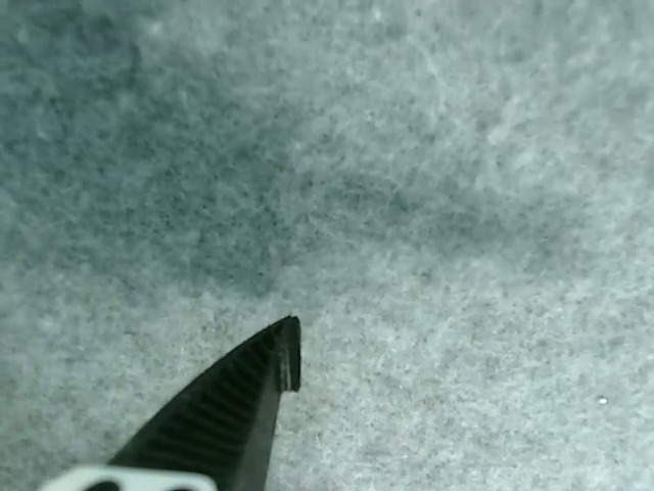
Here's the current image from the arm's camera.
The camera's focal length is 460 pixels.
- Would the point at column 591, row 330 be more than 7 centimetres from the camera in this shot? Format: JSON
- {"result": true}
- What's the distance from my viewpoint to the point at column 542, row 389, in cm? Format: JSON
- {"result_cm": 14.2}
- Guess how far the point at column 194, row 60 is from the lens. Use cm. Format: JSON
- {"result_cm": 11.3}
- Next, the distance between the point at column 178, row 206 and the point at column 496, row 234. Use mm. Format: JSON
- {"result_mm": 87}
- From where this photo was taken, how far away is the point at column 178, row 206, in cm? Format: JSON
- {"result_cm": 12.4}
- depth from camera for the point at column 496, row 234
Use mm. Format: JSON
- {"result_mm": 127}
